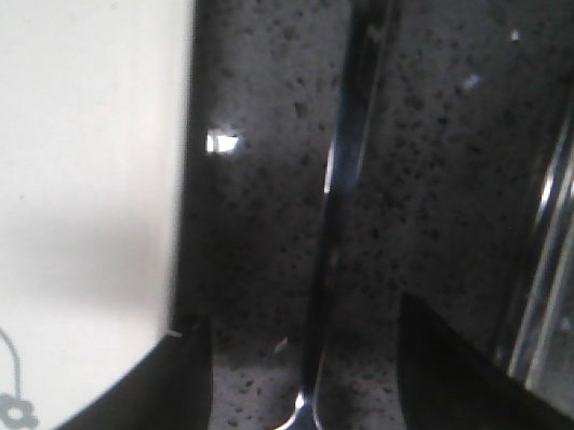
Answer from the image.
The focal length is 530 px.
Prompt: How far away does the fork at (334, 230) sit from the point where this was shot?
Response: Approx. 4.9 in.

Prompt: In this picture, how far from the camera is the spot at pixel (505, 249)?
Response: Approx. 4.9 in.

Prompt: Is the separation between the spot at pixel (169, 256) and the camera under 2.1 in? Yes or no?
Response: No.

